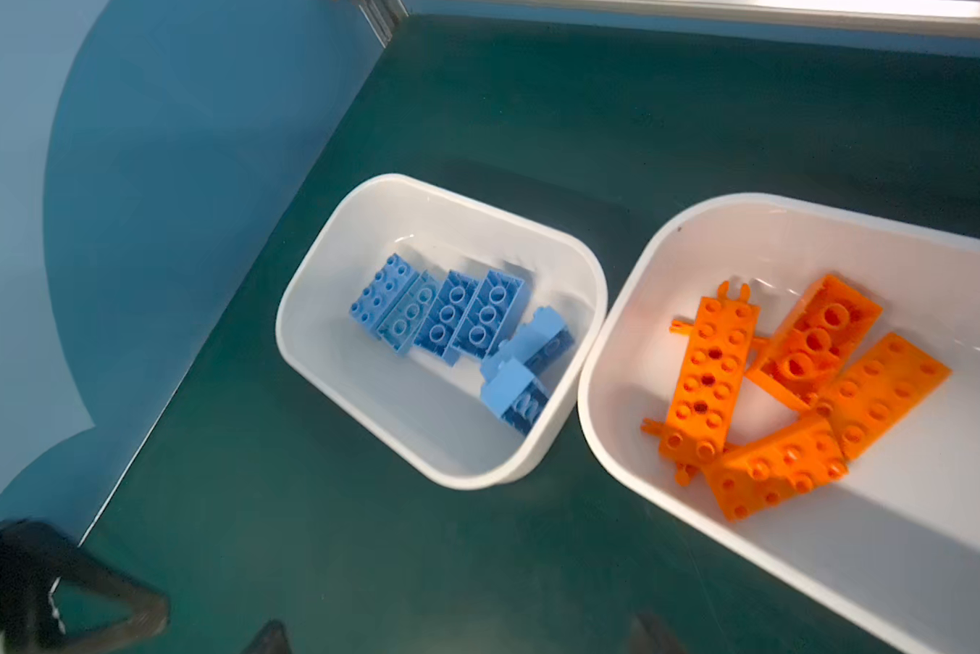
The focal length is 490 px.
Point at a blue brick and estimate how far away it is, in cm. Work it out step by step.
Location: (394, 277)
Edges: (360, 324), (404, 260)
Apparent size = √((404 - 360)² + (324 - 260)²) = 78 px
Real size ≈ 6.2 cm
Distance from the camera = focal length × real size / apparent size = 490 × 6.2 / 78 = 38.9 cm
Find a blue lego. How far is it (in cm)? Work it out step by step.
Location: (456, 292)
Edges: (433, 353), (471, 277)
Apparent size = √((471 - 433)² + (353 - 277)²) = 85 px
Real size ≈ 6.5 cm
Distance from the camera = focal length × real size / apparent size = 490 × 6.5 / 85 = 37.5 cm
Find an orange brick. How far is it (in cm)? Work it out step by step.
Location: (867, 401)
Edges: (833, 430), (922, 351)
Apparent size = √((922 - 833)² + (430 - 351)²) = 119 px
Real size ≈ 5.9 cm
Distance from the camera = focal length × real size / apparent size = 490 × 5.9 / 119 = 24.3 cm
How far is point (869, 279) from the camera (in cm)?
26.1
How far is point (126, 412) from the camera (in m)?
0.52
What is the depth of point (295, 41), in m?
0.50
